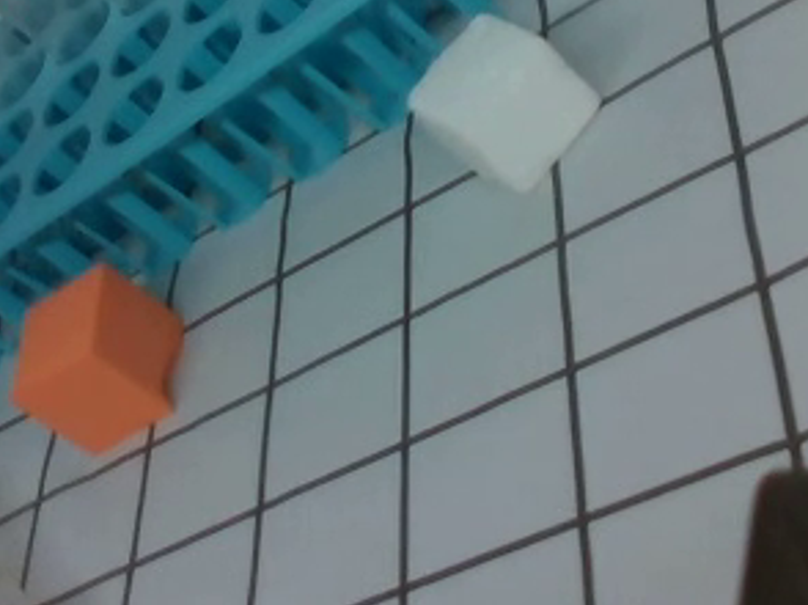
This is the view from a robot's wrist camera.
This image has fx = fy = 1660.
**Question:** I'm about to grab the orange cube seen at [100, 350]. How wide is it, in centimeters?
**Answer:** Probably around 5.4 cm.

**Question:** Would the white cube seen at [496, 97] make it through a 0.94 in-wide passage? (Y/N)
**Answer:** N

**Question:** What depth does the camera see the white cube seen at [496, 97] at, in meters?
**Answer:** The white cube seen at [496, 97] sits about 0.419 m away.

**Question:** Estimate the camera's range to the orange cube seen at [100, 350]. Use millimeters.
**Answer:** Somewhere near 471 mm.

